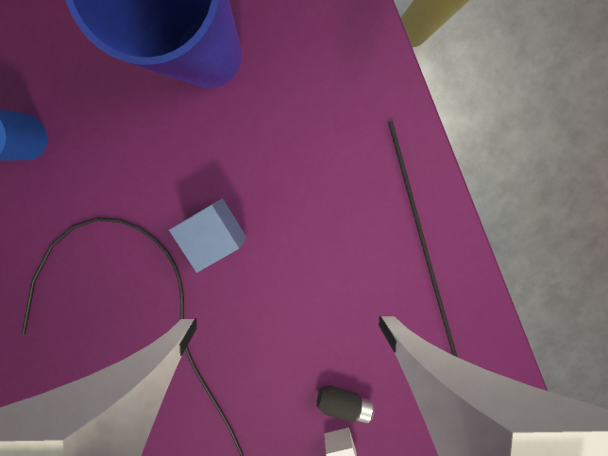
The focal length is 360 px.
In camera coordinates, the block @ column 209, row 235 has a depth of 24.2 centimetres.
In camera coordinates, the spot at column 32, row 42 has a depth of 24.8 centimetres.
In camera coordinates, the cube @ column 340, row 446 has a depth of 29.6 centimetres.
